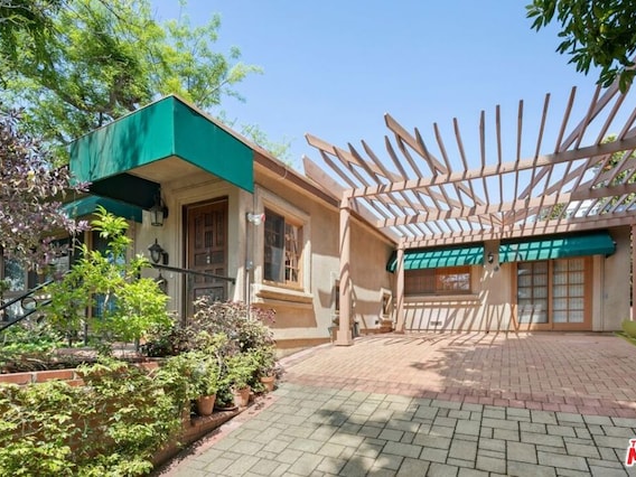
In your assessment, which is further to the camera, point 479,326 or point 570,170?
point 479,326

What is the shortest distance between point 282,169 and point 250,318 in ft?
9.54

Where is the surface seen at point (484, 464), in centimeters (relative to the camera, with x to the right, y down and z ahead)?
(146, 198, 318)

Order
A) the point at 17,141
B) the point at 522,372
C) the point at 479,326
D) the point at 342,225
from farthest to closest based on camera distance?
the point at 479,326 → the point at 342,225 → the point at 522,372 → the point at 17,141

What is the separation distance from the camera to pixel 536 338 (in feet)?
31.6

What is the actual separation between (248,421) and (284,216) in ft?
14.0

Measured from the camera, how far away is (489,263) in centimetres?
1229

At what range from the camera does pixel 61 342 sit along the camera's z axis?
4.83 metres

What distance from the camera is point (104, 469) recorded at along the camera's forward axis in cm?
298

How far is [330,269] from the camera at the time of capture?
9.22 m

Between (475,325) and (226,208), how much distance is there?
9681 mm

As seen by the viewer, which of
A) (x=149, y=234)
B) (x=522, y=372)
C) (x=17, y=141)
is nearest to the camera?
(x=17, y=141)

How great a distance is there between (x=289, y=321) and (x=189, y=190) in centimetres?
320

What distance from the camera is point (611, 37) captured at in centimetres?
259

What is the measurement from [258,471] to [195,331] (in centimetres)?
212

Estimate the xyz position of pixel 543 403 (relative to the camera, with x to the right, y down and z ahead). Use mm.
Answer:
(2637, 1929, 4217)

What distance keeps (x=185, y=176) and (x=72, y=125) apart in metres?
10.5

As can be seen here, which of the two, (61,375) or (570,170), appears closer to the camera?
(61,375)

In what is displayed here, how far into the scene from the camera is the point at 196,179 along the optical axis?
21.8ft

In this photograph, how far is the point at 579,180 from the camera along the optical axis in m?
7.52

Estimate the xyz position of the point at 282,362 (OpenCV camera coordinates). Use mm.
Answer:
(-654, 2305, 6772)

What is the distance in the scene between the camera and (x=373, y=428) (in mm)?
3916

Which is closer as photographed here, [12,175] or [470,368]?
[12,175]
